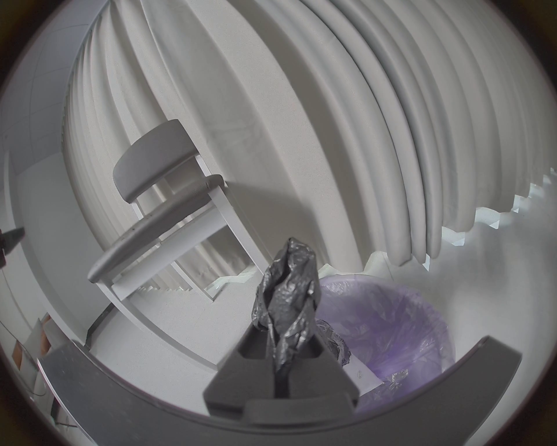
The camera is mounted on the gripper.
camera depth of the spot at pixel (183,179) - 22.2 inches.
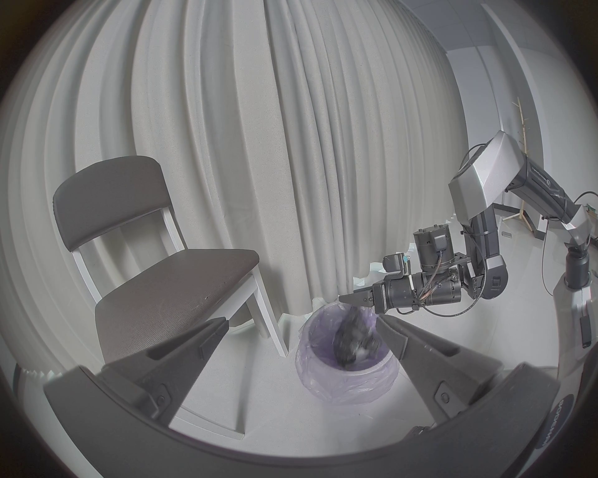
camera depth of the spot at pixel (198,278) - 11.5 inches.
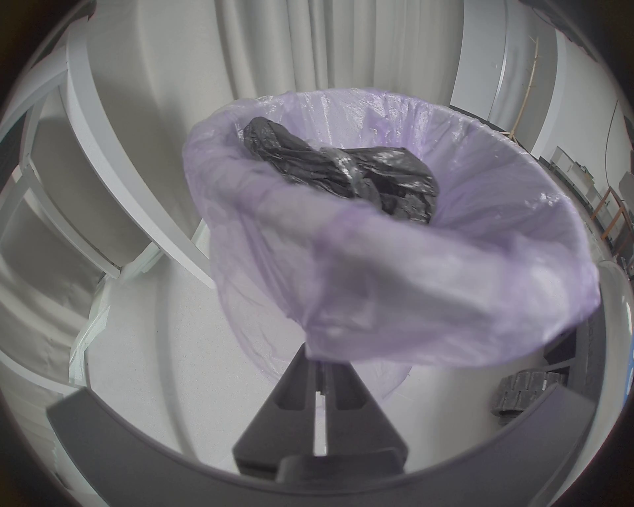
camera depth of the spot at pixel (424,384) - 7.1 inches.
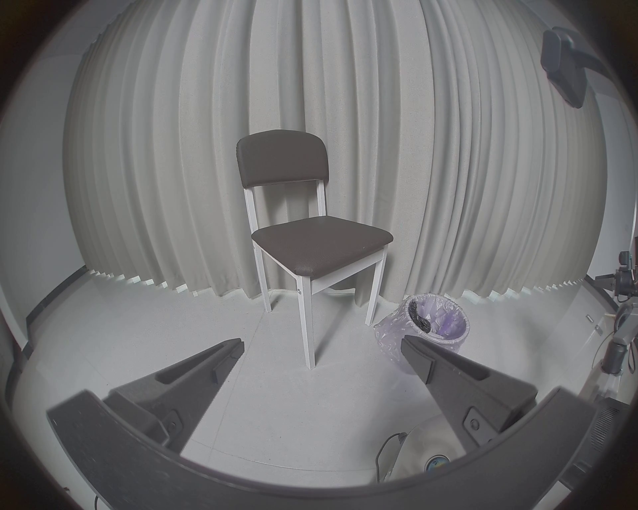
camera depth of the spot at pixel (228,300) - 35.3 inches.
